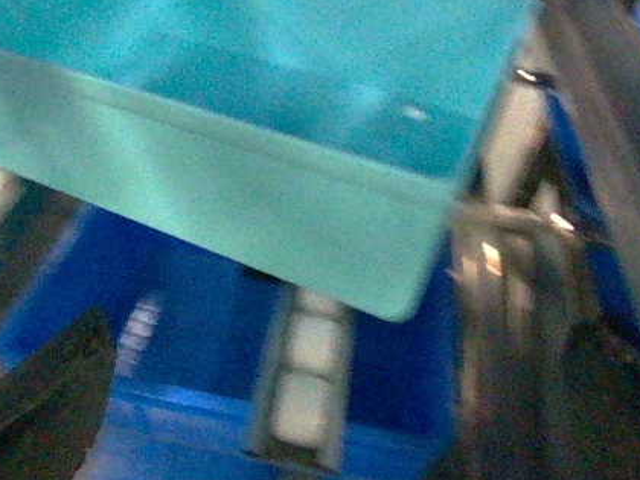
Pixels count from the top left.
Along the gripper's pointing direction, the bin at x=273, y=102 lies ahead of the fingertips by 0.388 meters.
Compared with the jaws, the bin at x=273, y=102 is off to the left.
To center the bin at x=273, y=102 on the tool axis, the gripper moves 0.022 meters left and 0.118 meters down.
